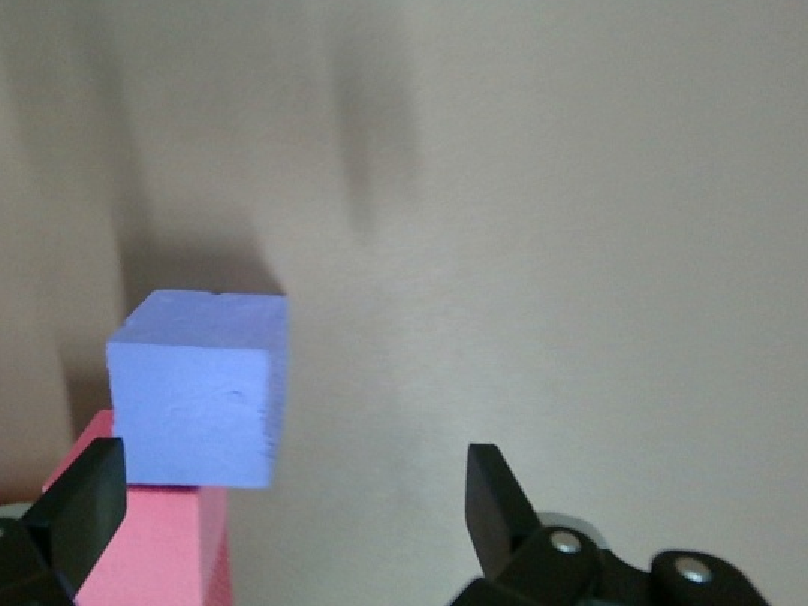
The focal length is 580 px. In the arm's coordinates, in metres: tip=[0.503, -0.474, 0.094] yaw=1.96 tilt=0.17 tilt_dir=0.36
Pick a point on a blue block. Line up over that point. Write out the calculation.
Blue block: at (198, 358)
Spot straight below the gripper: (312, 330)
Gap right in the picture ≈ -0.033 m
Gap up in the picture ≈ 0.022 m, after correcting for the viewing angle (in raw pixels, the point is below the landing spot)
Picture right, in the arm's axes = (cos(yaw), sin(yaw)) = (cos(1.96), sin(1.96)) = (-0.379, 0.925)
Picture up, in the arm's axes = (-sin(yaw), cos(yaw)) = (-0.925, -0.379)
Move = gap right × picture right + gap up × picture up = -0.033 × (-0.379, 0.925) + 0.022 × (-0.925, -0.379) = (-0.008, -0.039) m
Target = tip + move = (0.503, -0.474) + (-0.008, -0.039) = (0.495, -0.513) m
Length of the move = √((-0.008)² + (-0.039)²) = 0.040 m
Lined up before moving (within 0.02 m)? 0.040 ≥ 0.02, so no
